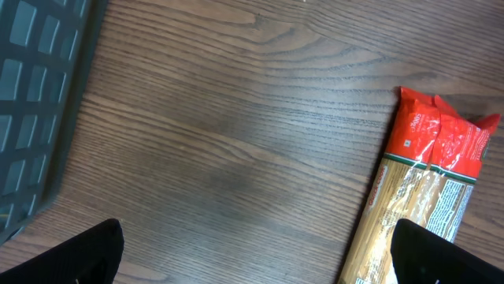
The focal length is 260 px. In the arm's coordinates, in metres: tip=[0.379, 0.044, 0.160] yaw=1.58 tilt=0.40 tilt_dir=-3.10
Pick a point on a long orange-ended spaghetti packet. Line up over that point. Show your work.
Long orange-ended spaghetti packet: at (429, 168)
Going straight down, the gripper lands at: (254, 166)
Error right in the image ≈ 0.155 m
Error up in the image ≈ 0.006 m
Image right, in the arm's axes = (cos(yaw), sin(yaw)) = (cos(1.58), sin(1.58)) = (-0.009, 1.000)
Image up, in the arm's axes = (-sin(yaw), cos(yaw)) = (-1.000, -0.009)
Move = error right × image right + error up × image up = 0.155 × (-0.009, 1.000) + 0.006 × (-1.000, -0.009) = (-0.007, 0.155) m
Target = tip + move = (0.379, 0.044) + (-0.007, 0.155) = (0.372, 0.199) m
Distance to move = √((-0.007)² + 0.155²) = 0.155 m
Lined up before moving (within 0.02 m)? 0.155 ≥ 0.02, so no
